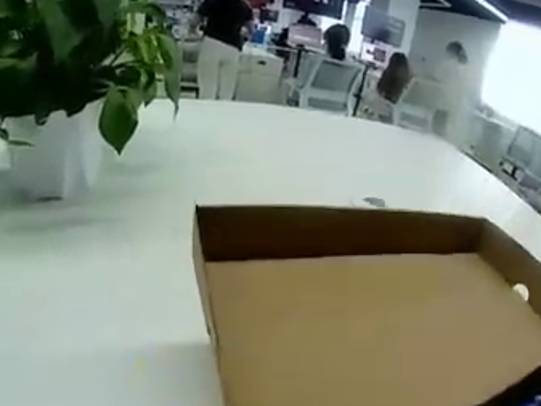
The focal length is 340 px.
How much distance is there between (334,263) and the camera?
24.4 cm

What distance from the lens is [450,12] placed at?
15.212 ft

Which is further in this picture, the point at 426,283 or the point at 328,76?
the point at 328,76

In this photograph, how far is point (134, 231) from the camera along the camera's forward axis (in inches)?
14.28

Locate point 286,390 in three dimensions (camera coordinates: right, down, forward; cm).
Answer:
(0.9, 9.0, 14.6)

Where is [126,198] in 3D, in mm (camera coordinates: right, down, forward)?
(-190, -11, 420)

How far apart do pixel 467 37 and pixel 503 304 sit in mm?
5916

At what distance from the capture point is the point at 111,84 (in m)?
0.314

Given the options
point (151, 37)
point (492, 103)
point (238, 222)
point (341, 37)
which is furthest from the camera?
point (492, 103)

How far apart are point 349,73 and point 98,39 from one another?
2.480 m

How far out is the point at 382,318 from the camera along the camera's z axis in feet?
0.657

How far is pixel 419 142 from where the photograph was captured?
1.020m

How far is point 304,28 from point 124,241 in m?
3.187

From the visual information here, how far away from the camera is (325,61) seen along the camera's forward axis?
2350 millimetres

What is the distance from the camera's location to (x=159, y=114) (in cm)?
76.5

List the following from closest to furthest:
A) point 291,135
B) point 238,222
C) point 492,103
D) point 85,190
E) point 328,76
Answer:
point 238,222 < point 85,190 < point 291,135 < point 328,76 < point 492,103

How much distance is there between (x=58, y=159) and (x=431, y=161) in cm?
86.6

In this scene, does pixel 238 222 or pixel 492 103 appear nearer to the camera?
pixel 238 222

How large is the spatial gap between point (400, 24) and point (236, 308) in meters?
4.044

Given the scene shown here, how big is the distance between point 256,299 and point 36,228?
11.95 inches

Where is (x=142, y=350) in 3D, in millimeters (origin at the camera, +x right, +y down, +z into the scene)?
(-100, 114, 232)

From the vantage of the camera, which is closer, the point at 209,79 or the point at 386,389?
the point at 386,389

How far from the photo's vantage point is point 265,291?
0.677ft
